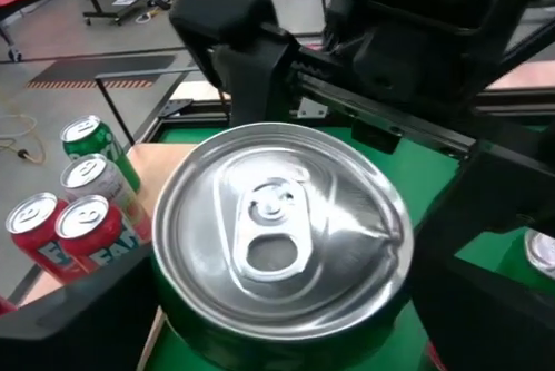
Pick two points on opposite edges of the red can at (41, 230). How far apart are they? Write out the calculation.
True size ≈ 8.7 cm
Edge pixels: (32, 197), (53, 275)
Size in the image = √((53 − 32)² + (275 − 197)²) = 81 px
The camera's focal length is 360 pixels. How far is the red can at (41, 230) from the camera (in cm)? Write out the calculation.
Depth = focal length × true size ÷ size in the image = 360 × 8.7 ÷ 81 = 38.7 cm
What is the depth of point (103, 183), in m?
0.396
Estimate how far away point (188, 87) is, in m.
0.826
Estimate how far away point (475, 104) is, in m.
0.572
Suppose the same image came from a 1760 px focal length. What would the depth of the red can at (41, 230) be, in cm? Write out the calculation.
Depth = focal length × true size ÷ size in the image = 1760 × 8.7 ÷ 81 = 189.0 cm
